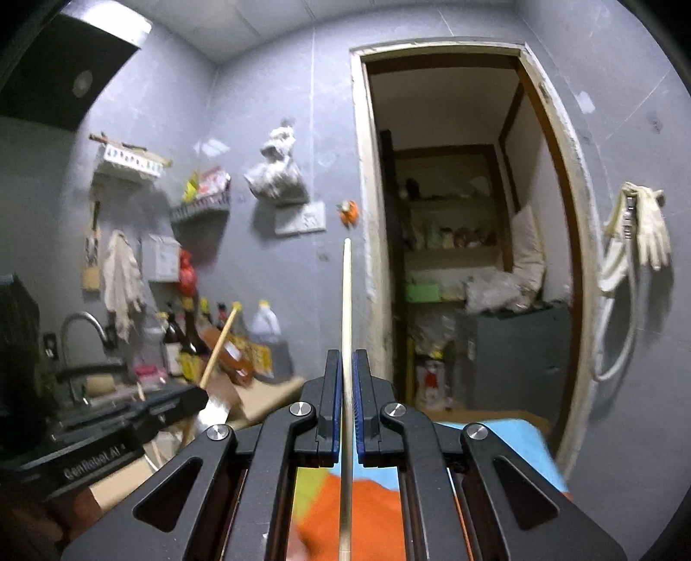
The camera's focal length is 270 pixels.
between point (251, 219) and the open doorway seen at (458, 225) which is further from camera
I think the open doorway seen at (458, 225).
